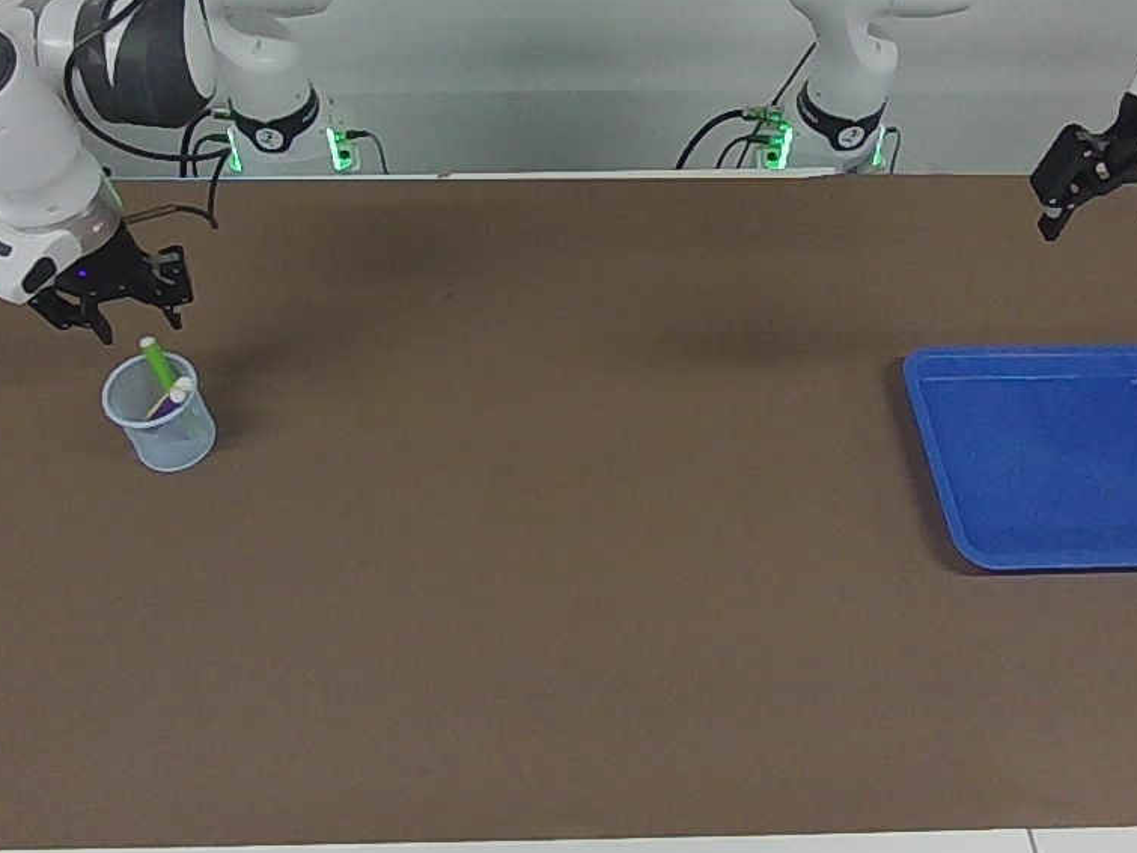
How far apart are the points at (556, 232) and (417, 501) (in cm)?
40.7
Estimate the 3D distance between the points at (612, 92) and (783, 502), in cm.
118.2
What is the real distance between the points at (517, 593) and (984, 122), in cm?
164.7
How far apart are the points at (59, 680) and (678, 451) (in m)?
0.64
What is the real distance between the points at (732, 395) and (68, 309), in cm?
68.5
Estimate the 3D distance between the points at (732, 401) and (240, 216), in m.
0.68
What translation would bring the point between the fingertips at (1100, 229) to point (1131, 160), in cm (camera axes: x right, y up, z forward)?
-2.2, 4.0, -7.9
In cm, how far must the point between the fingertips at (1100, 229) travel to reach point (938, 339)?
35.0
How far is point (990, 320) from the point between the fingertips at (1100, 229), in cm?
36.5
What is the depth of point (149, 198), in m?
1.21
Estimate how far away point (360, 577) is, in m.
0.92
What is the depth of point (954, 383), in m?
1.05
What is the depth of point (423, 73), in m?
1.85
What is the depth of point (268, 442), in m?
1.01
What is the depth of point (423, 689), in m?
0.86
